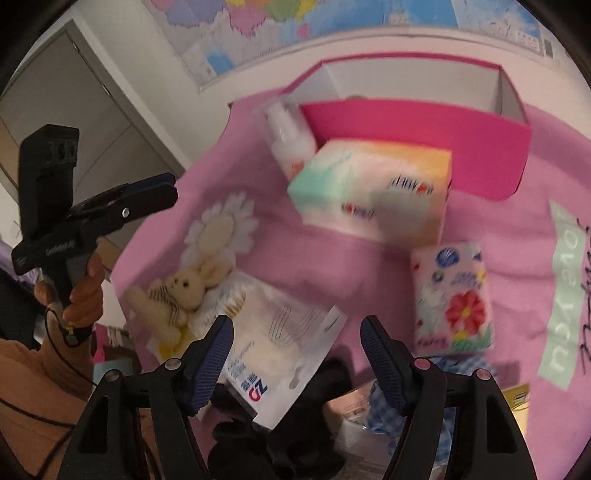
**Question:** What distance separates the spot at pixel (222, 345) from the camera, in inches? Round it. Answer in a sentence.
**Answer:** The spot at pixel (222, 345) has a depth from the camera of 4in.

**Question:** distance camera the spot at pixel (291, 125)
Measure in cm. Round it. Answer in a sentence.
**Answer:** The distance from the camera to the spot at pixel (291, 125) is 18cm.

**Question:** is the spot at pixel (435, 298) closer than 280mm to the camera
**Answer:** yes

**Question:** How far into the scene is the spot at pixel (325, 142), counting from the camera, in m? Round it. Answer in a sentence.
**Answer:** Along the camera's viewing axis, the spot at pixel (325, 142) is 0.22m out.

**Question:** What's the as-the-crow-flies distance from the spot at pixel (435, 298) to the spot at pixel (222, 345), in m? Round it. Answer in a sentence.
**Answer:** A string stretched from the spot at pixel (435, 298) to the spot at pixel (222, 345) would measure 0.12m.

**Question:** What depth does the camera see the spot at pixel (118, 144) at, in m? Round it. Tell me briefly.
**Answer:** The spot at pixel (118, 144) is at a depth of 0.93m.

